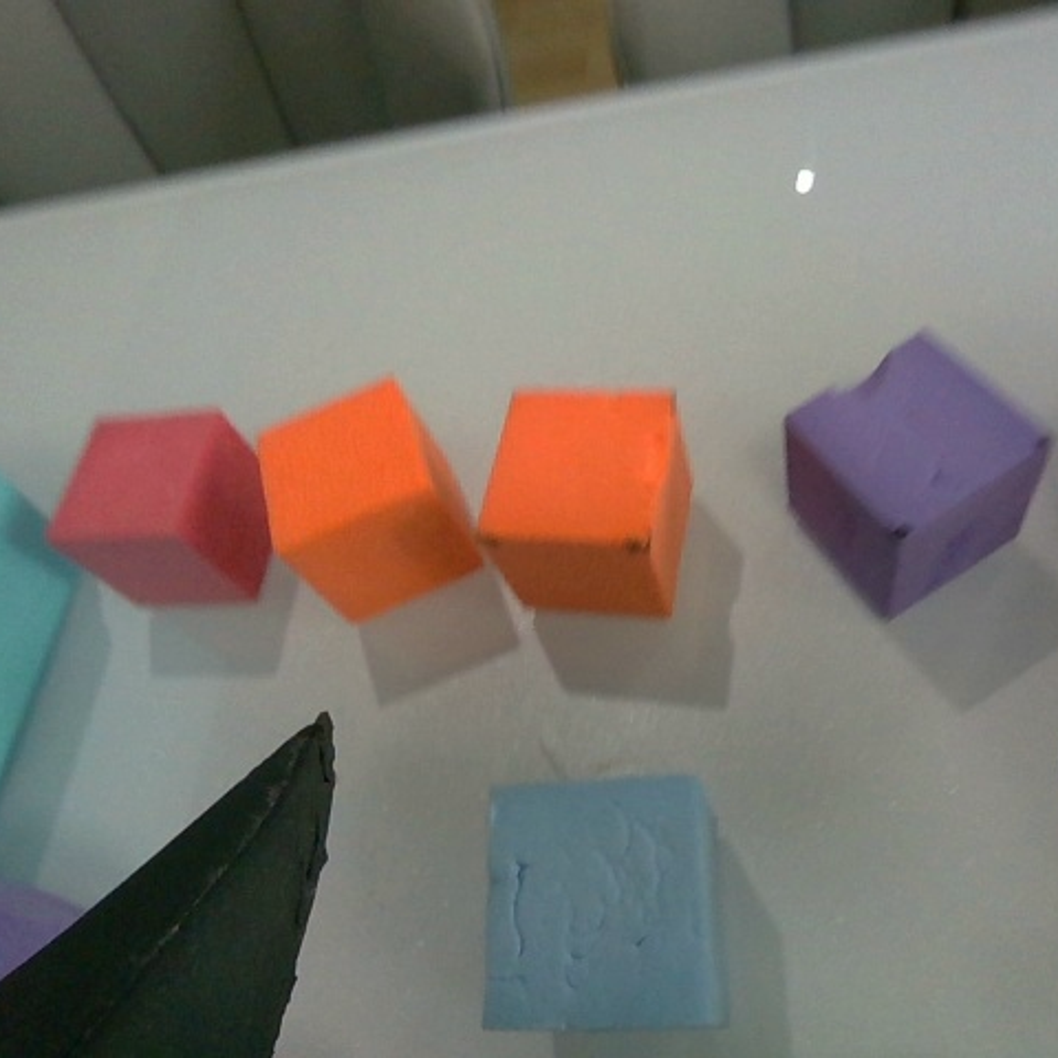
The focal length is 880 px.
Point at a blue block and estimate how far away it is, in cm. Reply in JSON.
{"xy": [600, 913], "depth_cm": 22.6}
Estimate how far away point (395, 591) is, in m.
0.355
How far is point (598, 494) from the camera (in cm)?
29.6
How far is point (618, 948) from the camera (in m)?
0.221
